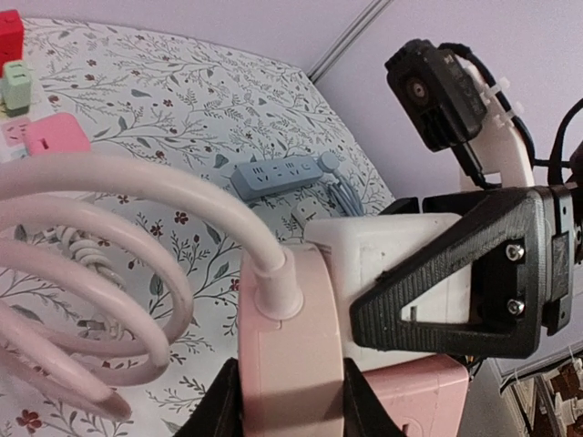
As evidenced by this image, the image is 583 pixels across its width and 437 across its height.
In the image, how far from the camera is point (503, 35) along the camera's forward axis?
0.520m

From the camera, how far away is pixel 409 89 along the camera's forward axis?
5.37 inches

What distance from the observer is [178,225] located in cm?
32.6

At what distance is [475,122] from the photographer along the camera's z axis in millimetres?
121

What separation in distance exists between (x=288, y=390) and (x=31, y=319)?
0.238m

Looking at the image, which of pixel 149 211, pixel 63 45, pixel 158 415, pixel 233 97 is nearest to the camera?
pixel 158 415

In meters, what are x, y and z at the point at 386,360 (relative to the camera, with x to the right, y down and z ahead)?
(0.035, 0.052, 0.099)

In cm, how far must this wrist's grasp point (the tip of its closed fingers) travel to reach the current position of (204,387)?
19.9

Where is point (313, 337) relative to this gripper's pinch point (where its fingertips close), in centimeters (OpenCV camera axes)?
(0.7, -1.9, -1.3)

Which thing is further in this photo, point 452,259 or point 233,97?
point 233,97

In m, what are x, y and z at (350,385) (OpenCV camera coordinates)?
(0.017, 0.047, 0.075)

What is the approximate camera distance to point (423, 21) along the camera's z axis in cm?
64.7

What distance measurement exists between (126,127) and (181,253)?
183 mm

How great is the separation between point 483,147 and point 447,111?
0.031m

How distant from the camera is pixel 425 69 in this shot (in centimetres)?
12.1

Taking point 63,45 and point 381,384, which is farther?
point 63,45

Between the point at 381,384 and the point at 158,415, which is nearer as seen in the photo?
the point at 381,384

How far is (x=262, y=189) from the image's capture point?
1.330ft

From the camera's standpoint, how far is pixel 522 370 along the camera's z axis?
0.577 metres

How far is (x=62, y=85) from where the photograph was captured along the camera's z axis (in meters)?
0.313

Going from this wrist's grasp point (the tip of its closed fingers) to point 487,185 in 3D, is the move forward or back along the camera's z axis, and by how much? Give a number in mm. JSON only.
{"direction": "forward", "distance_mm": 43}

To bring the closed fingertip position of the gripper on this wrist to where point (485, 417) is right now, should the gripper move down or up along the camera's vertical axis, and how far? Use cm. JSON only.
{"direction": "down", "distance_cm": 38.0}

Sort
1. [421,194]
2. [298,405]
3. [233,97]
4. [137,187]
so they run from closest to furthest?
[137,187] < [298,405] < [233,97] < [421,194]

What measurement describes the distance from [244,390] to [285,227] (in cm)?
35.7

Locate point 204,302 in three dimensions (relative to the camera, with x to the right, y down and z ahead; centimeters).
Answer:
(-8.4, 8.8, 29.5)

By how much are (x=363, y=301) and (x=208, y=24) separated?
675 mm

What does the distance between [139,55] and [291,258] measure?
20.66 inches
